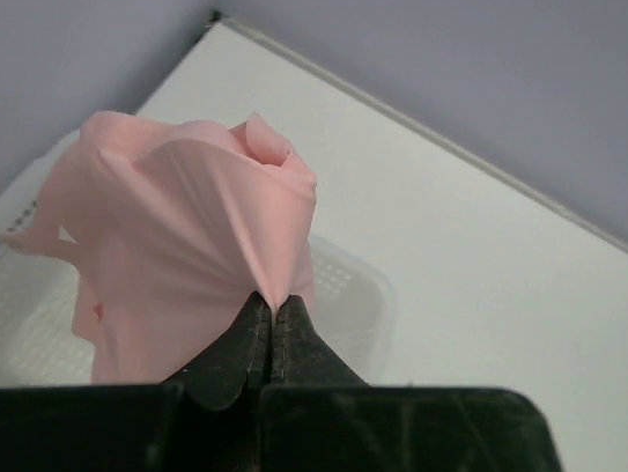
[INFO] which nearer point column 344, row 271 or point column 267, row 43: Point column 344, row 271.
[INFO] basket (x, y): column 368, row 299
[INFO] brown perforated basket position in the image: Not in this picture.
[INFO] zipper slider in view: 0.
